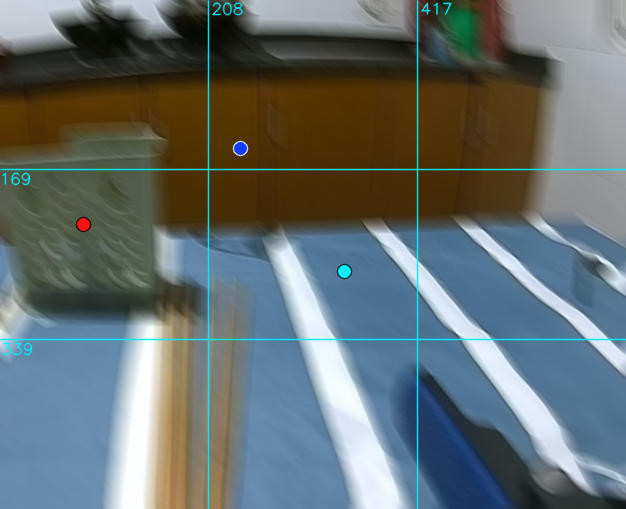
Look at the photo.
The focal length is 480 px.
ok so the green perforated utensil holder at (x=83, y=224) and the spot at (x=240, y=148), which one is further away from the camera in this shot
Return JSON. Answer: {"answer": "spot at (x=240, y=148)"}
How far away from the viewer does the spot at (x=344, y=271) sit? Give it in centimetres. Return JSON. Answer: {"answer_cm": 49.2}
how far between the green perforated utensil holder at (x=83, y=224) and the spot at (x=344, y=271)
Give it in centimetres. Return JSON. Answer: {"answer_cm": 25.9}
